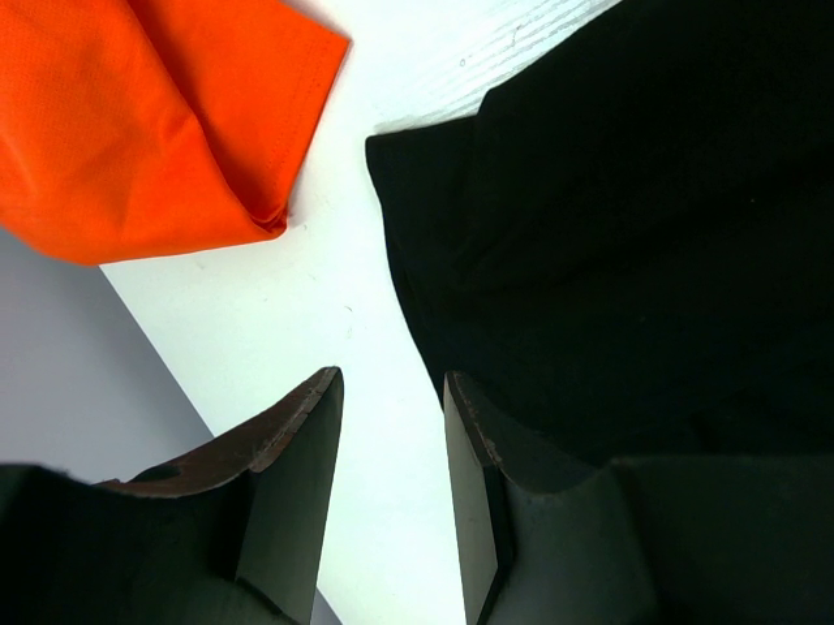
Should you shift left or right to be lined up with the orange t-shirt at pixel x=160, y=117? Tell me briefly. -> Left!
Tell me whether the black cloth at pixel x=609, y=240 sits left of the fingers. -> No.
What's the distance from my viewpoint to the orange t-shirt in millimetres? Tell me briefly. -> About 234 mm from the camera.
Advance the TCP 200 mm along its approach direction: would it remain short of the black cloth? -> No.
